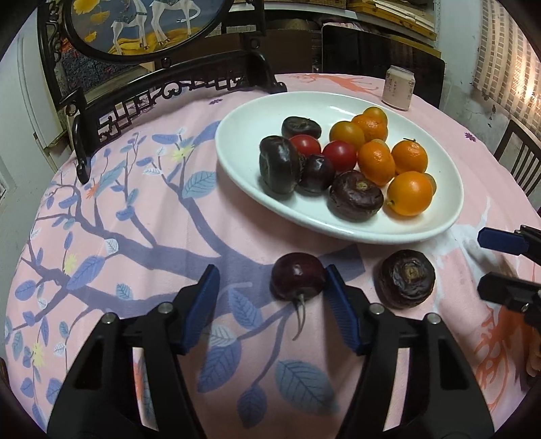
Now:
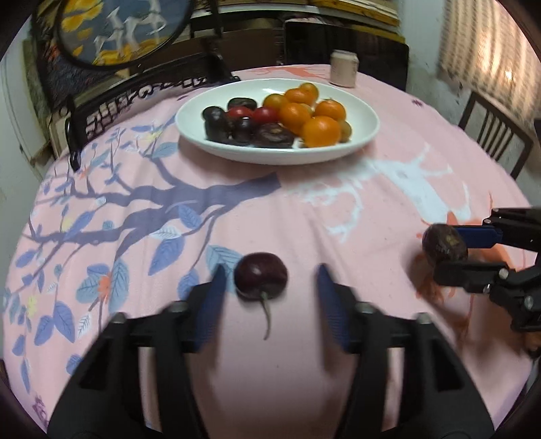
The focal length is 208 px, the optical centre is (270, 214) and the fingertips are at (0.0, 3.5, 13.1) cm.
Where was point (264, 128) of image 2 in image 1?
[348, 180]
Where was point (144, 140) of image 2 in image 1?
[168, 157]
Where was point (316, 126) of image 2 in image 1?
[408, 186]
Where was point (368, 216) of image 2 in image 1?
[447, 307]
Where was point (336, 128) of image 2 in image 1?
[429, 190]
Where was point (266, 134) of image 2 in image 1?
[351, 192]
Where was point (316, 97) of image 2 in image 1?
[386, 128]
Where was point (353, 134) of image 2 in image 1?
[436, 191]
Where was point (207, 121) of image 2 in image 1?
[267, 159]
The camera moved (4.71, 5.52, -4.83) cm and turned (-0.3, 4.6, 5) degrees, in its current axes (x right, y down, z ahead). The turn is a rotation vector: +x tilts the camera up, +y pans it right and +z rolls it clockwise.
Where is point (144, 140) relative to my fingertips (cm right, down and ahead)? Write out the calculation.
Match in image 1: (168, 157)
Lens distortion: too large to triangulate
Depth ~ 25.6 cm
Right of the camera ~ -18.9 cm
Down from the camera ~ -11.1 cm
From the fingertips = (right, down, depth) - fingertips = (-18.9, -11.1, 25.6) - (0.0, 3.5, 13.1) = (-18.9, -14.6, 12.5) cm
Is that point where the fingertips would close? no
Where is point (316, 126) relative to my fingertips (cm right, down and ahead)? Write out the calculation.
Match in image 1: (408, 186)
Lens distortion: too large to triangulate
Depth ~ 18.2 cm
Right of the camera ~ 4.4 cm
Down from the camera ~ -8.4 cm
From the fingertips = (right, down, depth) - fingertips = (4.4, -8.4, 18.2) - (0.0, 3.5, 13.1) = (4.4, -11.9, 5.1) cm
Is that point where the fingertips would close? no
